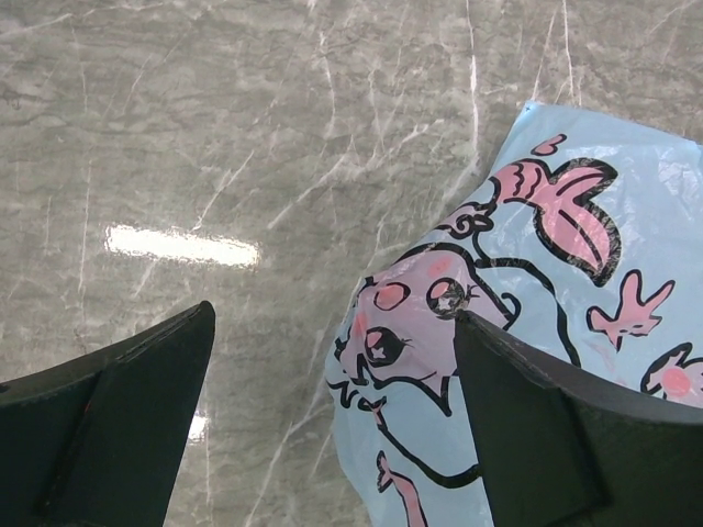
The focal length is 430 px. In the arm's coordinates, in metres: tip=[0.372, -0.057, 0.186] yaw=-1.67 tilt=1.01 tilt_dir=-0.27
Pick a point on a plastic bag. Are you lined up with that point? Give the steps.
Plastic bag: at (572, 249)
Going straight down, the gripper lands at: (283, 313)
Error right in the image ≈ 0.140 m
Error up in the image ≈ 0.036 m
Image right, in the arm's axes = (cos(yaw), sin(yaw)) = (cos(-1.67), sin(-1.67)) = (-0.099, -0.995)
Image up, in the arm's axes = (-sin(yaw), cos(yaw)) = (0.995, -0.099)
Move = error right × image right + error up × image up = 0.140 × (-0.099, -0.995) + 0.036 × (0.995, -0.099) = (0.022, -0.143) m
Goal = tip + move = (0.372, -0.057) + (0.022, -0.143) = (0.394, -0.200) m
Distance to move = √(0.022² + (-0.143)²) = 0.145 m
Lined up (within 0.02 m)? 0.145 ≥ 0.02, so no
